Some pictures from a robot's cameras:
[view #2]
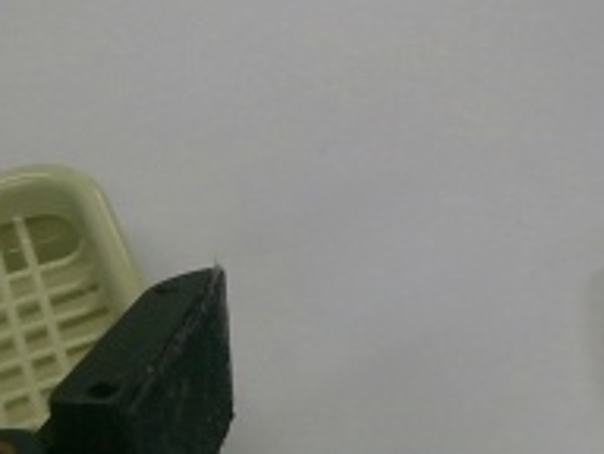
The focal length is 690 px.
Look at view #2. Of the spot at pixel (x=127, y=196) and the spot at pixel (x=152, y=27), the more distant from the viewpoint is the spot at pixel (x=152, y=27).
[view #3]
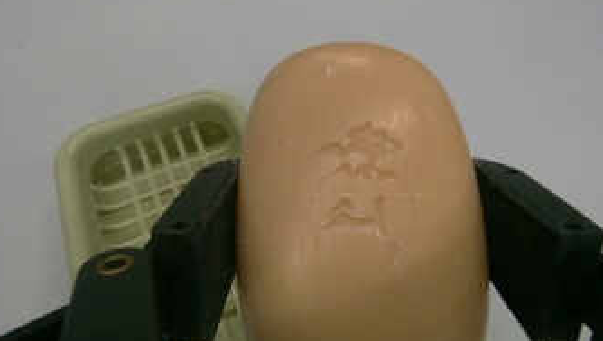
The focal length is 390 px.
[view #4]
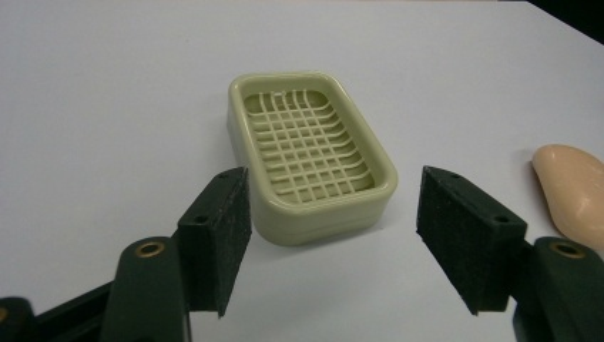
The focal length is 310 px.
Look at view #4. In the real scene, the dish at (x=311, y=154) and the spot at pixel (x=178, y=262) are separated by 0.150 metres, point to point.
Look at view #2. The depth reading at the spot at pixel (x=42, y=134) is 0.272 metres.
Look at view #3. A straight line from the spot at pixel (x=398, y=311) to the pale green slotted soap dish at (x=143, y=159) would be 0.153 metres long.
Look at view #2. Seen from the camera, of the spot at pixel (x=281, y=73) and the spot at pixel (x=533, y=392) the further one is the spot at pixel (x=281, y=73).
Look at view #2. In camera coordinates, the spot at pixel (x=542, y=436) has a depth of 0.190 metres.
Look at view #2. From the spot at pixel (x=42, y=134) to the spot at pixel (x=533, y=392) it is 0.201 metres.
